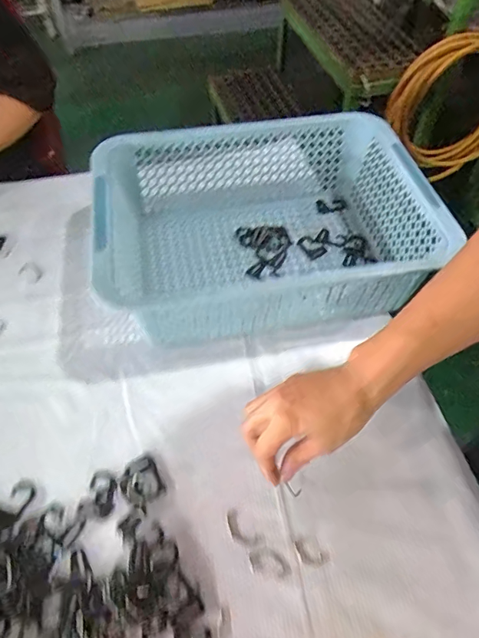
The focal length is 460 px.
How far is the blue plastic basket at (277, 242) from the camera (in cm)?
58.1
